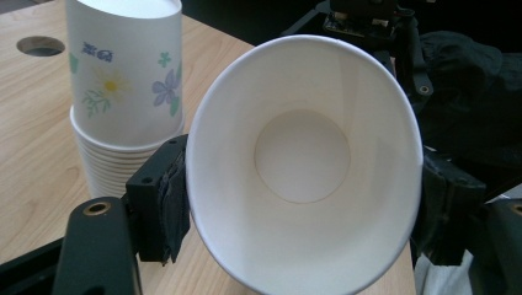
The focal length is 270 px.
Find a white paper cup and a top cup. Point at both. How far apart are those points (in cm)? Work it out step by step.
White paper cup: at (305, 150), depth ≈ 12.6 cm
Top cup: at (123, 33), depth ≈ 12.4 cm
Offset in the image plane ≈ 10.1 cm
Depth offset = 12.6 - 12.4 = 0.2 cm
Straight-line distance = sqrt(offset in the image plane^2 + depth offset^2) = sqrt(10.1^2 + 0.2^2) = 10.1 cm
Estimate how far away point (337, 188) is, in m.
0.121
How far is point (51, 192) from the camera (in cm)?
22.5
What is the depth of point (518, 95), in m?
0.257
